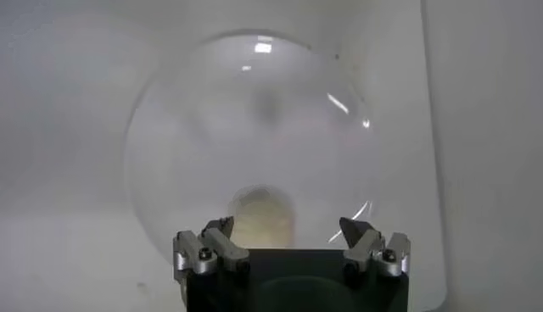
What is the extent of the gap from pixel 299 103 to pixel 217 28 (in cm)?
15.4

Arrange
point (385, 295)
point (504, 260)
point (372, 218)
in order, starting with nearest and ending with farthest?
1. point (385, 295)
2. point (504, 260)
3. point (372, 218)

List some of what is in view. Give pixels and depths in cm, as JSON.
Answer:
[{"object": "baozi", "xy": [262, 216], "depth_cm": 35.5}, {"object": "plate", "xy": [187, 127], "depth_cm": 35.4}]

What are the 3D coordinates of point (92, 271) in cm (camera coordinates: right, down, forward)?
(-21.6, 13.5, 32.6)

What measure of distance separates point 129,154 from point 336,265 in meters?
0.280

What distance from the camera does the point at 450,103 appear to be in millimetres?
418

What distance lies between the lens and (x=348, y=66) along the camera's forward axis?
0.418 metres

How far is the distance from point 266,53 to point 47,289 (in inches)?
15.22

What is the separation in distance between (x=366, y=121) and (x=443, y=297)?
0.278 metres

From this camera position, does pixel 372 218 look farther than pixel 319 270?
Yes

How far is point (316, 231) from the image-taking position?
380 millimetres

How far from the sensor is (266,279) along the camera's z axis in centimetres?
14.0

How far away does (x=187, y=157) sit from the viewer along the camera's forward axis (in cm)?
35.2

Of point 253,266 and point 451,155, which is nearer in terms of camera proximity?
point 253,266

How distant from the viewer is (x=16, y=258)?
0.312 meters

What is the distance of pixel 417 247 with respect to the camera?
41.3cm

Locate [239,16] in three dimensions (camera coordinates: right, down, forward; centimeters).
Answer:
(-5.0, -19.9, 39.1)

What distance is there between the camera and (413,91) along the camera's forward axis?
17.23 inches
